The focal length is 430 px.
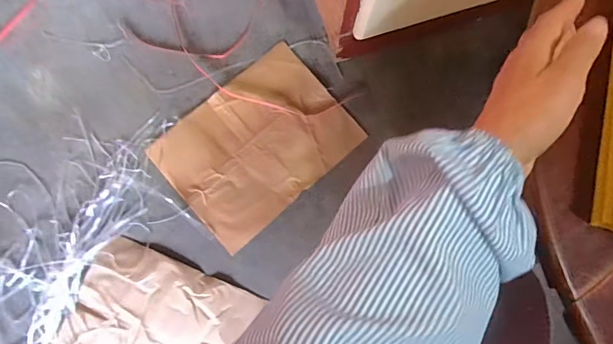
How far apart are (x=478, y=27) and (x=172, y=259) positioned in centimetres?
78.4

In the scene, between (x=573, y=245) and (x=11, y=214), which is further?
(x=11, y=214)

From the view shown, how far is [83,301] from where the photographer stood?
0.791 m

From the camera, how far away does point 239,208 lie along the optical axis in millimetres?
838

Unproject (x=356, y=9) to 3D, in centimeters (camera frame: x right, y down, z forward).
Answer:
(8.4, -27.2, 71.7)

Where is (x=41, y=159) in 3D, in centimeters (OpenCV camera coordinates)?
(-53.3, -2.6, 85.8)

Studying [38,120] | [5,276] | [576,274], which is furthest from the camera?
[38,120]

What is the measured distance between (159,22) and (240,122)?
0.900 feet

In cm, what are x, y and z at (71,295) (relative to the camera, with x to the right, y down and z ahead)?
(-43.5, 22.9, 78.7)

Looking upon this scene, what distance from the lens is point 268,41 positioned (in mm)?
906

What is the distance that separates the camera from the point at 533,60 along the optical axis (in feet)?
0.944

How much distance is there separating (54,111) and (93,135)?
0.092 meters

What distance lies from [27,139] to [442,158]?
2.971 feet

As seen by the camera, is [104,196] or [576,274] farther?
[104,196]

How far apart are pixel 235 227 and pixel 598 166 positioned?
618 mm

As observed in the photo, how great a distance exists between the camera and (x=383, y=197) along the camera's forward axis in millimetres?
313

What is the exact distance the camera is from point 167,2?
35.44 inches

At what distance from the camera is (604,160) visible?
0.349m

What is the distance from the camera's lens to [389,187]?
30.9cm

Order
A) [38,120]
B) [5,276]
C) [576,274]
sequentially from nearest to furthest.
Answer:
[576,274]
[5,276]
[38,120]

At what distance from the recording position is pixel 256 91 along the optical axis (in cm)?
87.9

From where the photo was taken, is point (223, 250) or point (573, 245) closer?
point (573, 245)

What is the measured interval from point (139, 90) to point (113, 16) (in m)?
0.170
